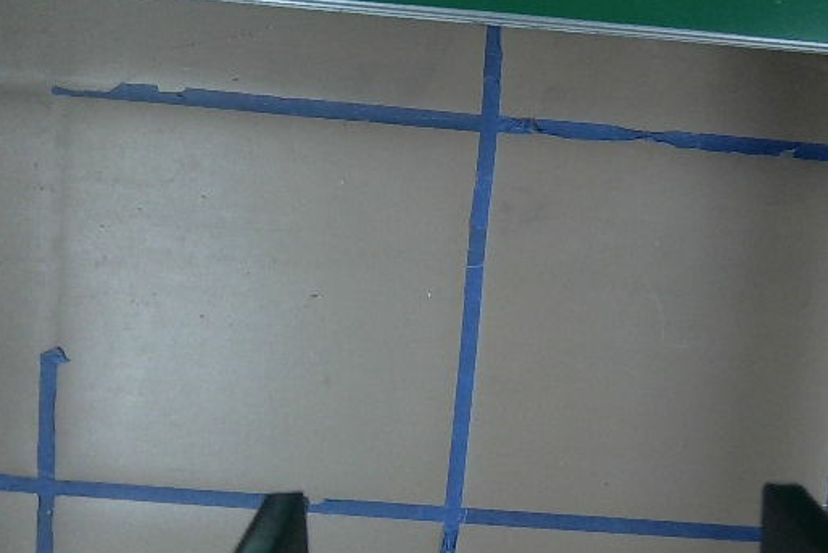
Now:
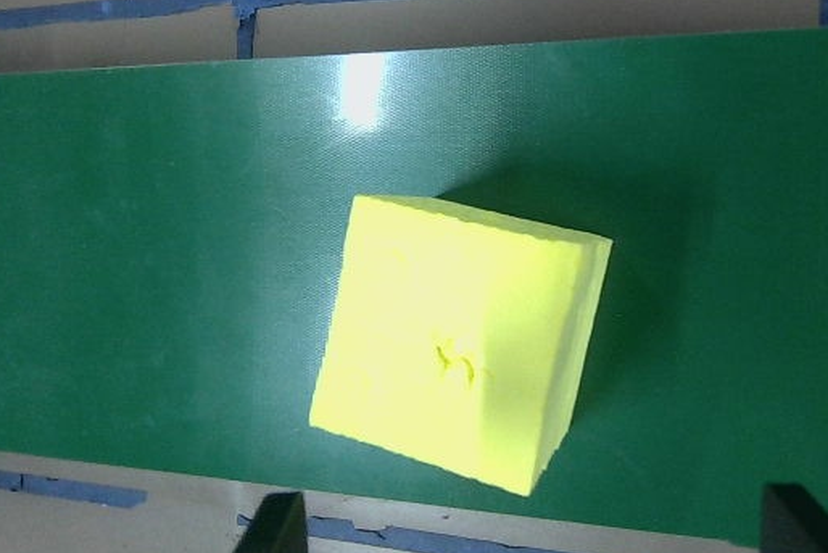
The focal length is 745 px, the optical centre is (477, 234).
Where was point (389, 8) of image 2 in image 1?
out of view
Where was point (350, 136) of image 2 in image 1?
out of view
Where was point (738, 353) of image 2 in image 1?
out of view
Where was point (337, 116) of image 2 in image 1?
out of view
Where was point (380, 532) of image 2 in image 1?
[181, 97]
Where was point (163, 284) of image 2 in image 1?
out of view
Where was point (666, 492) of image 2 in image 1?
out of view
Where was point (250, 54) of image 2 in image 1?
out of view
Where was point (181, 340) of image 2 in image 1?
out of view
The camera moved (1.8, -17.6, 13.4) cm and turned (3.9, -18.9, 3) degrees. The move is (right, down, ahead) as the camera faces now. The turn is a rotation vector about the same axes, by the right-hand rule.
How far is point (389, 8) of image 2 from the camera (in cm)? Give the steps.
In image 1: out of view, so can't triangulate
Depth ≈ 31.7 cm
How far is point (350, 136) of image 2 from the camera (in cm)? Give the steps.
In image 1: out of view, so can't triangulate
Depth ≈ 25.1 cm
